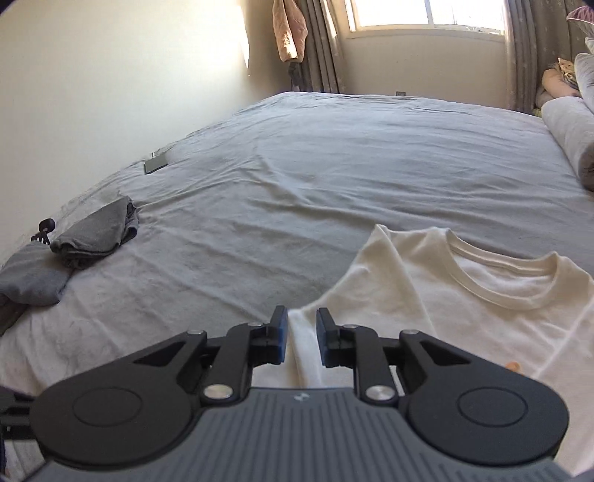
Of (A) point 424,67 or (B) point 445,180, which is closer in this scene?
(B) point 445,180

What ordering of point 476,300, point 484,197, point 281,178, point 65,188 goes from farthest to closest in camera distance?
point 65,188 → point 281,178 → point 484,197 → point 476,300

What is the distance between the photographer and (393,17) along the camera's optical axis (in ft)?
5.412

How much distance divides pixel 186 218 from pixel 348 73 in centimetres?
233.4

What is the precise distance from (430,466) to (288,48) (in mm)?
2469

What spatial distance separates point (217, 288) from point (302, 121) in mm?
775

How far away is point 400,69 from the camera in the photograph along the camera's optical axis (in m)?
1.843

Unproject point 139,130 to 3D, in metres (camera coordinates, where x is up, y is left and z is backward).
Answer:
(0.716, 0.985, -1.394)

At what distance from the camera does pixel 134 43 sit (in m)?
1.136

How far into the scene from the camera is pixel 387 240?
27.4 centimetres

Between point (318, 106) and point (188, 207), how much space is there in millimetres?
901

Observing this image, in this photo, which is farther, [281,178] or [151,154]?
[151,154]

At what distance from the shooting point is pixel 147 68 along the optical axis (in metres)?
1.284

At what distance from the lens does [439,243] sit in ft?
0.859

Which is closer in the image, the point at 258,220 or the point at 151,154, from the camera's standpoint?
the point at 258,220

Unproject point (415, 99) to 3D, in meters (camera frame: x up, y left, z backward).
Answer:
(0.657, -0.523, -1.034)

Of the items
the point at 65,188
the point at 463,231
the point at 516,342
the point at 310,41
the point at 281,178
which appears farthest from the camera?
the point at 310,41

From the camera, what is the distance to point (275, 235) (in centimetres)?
35.4

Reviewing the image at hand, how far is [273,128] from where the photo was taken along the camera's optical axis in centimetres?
85.8

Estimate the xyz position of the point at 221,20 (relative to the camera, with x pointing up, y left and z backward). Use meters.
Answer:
(1.769, 0.604, -1.552)

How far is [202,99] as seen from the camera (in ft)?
5.581

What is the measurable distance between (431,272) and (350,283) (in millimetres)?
82

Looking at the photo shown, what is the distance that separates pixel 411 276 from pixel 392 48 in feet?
7.734
